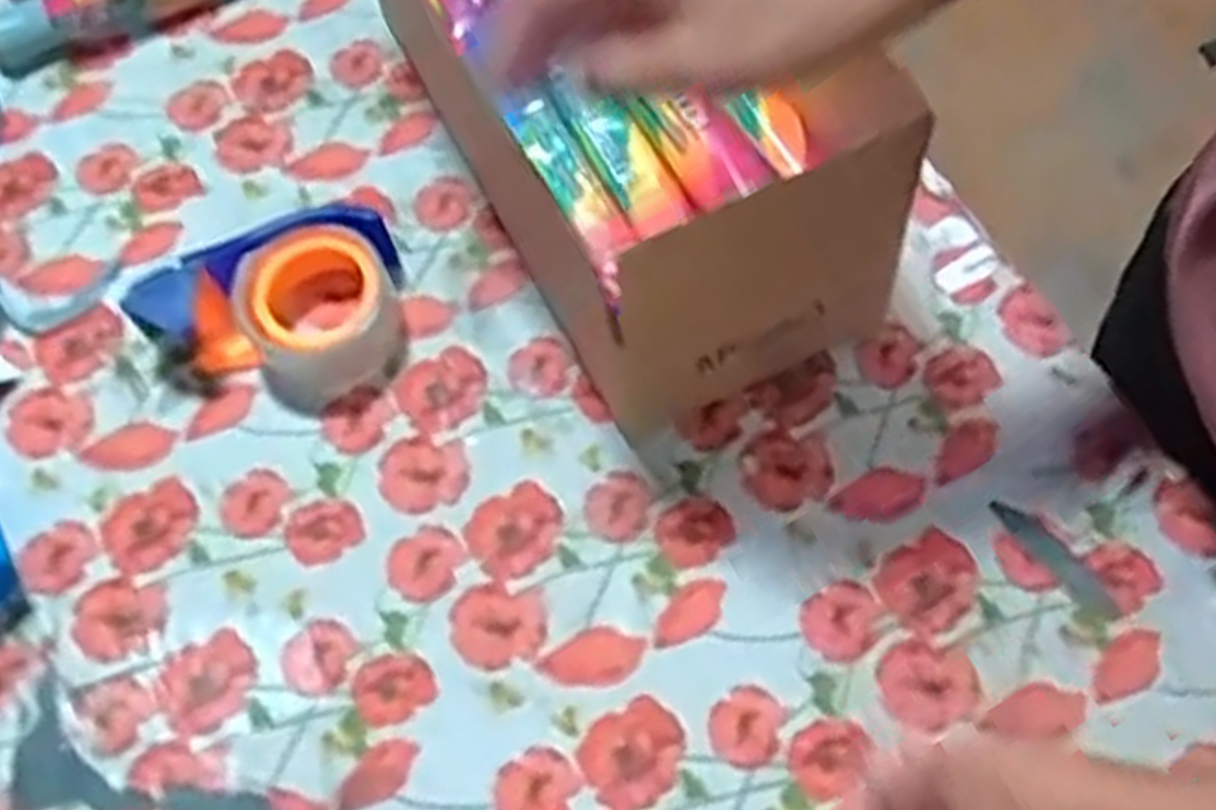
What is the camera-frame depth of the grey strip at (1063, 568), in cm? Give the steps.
Edge pixels: (997, 500), (1112, 620)
Actual size across the view ≈ 8.6 cm
Size in pixels = √((1112 - 997)² + (620 - 500)²) = 166 px
Focal length ≈ 1340 px
Distance from the camera = focal length × actual size / size in pixels = 1340 × 8.6 / 166 = 69.4 cm
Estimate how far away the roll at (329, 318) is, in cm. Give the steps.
Edge pixels: (283, 235), (354, 394)
Actual size across the view ≈ 9.9 cm
Size in pixels = √((354 - 283)² + (394 - 235)²) = 174 px
Distance from the camera = focal length × actual size / size in pixels = 1340 × 9.9 / 174 = 76.2 cm
